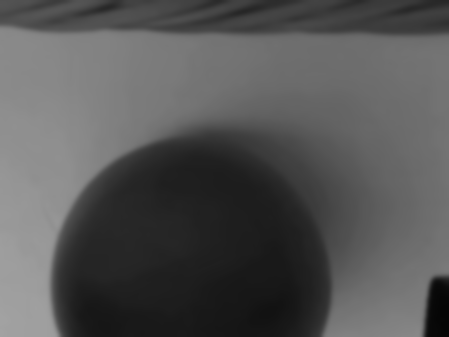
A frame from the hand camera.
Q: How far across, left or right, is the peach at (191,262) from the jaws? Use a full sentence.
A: For the fingers to line up with the peach at (191,262), the hand should shift 0.3 centimetres to the left.
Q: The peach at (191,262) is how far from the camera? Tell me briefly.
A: The peach at (191,262) is at a depth of 11.9 centimetres.
